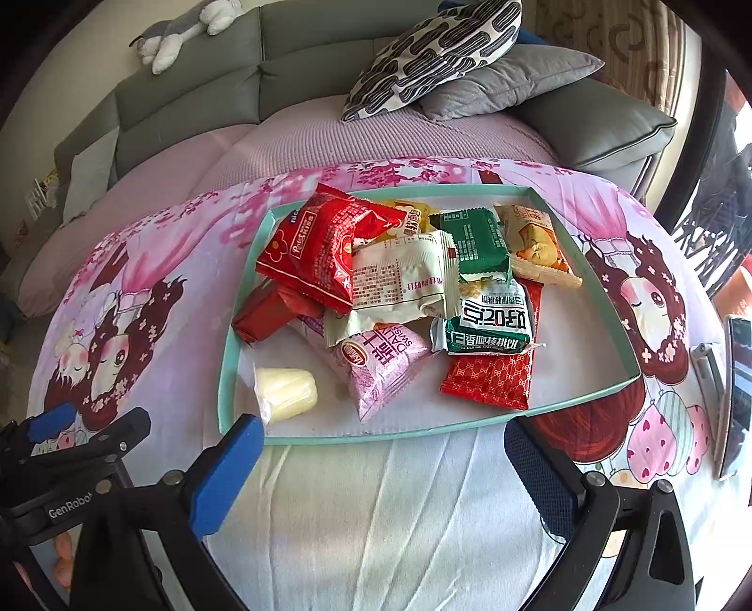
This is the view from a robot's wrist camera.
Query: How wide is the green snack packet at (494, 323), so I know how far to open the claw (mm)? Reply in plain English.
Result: The span of the green snack packet at (494, 323) from edge to edge is 43 mm.
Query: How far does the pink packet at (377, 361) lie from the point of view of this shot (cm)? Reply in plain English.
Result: The camera sees the pink packet at (377, 361) at a depth of 17 cm.
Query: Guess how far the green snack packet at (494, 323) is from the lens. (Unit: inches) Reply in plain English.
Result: Relative to the camera, the green snack packet at (494, 323) sits at a depth of 7 in.
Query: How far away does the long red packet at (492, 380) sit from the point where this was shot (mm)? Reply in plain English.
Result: Looking through the camera, the long red packet at (492, 380) is about 179 mm away.
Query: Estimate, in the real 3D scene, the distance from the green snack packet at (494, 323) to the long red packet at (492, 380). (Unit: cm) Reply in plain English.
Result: Straight-line distance, the green snack packet at (494, 323) to the long red packet at (492, 380): 4 cm.
